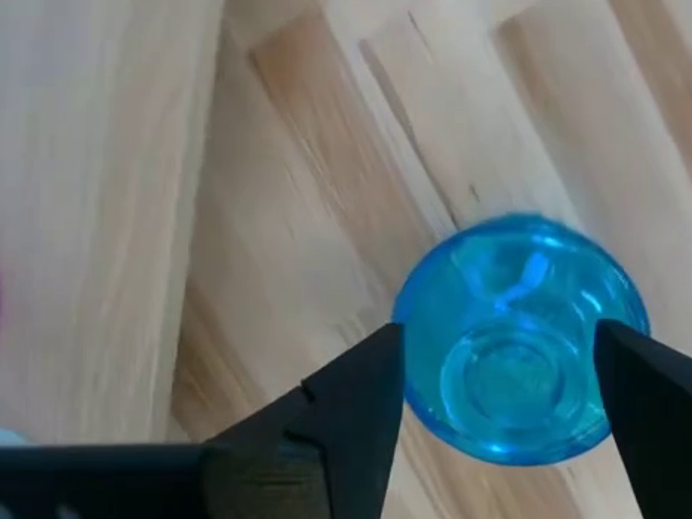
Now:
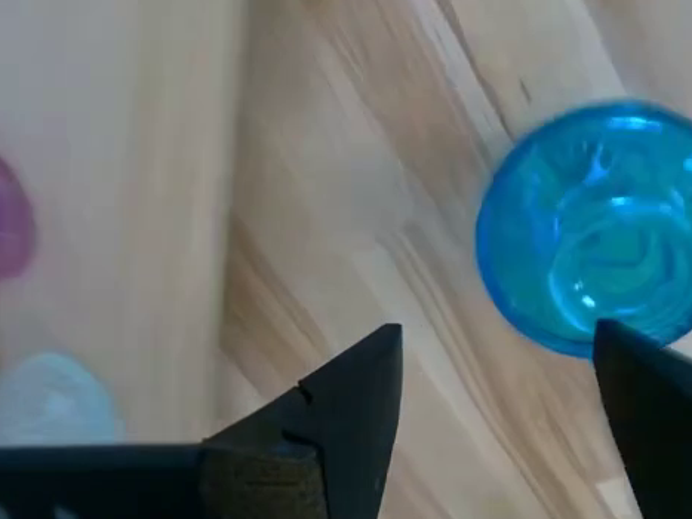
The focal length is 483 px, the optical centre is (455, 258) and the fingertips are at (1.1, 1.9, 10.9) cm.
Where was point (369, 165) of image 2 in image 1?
[326, 253]
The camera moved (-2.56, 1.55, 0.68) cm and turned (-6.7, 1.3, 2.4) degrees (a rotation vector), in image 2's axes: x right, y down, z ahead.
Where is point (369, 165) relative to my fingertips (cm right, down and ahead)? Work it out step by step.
In image 1: (326, 253)
Lens distortion: small
Corrected for the turn = (326, 253) rotated by (6.7, -1.3, -2.4) degrees = (312, 202)
Disparity in x = 312 - 369 = -57 px
Pixels from centre = 312 - 455 = -143 px
Depth = (focal length * move right - pixels from centre * move ahead) / disparity = (483 * (-2.56) - (-143) * 0.68) / (-57) = (-1236.48 - (-97.24)) / (-57) = -1139.24 / (-57) = 20.0 cm
Right of the camera = (x - centre x) * depth / focal length = (369 - 455) * 20.0 / 483 = -3.6 cm
Down from the camera = (y - centre y) * depth / focal length = (165 - 258) * 20.0 / 483 = -3.9 cm
From the fingertips = (right, down, depth) - fingertips = (-3.6, -3.9, 20.0) - (1.1, 1.9, 10.9) = (-4.7, -5.8, 9.1) cm
Between the fingers? no
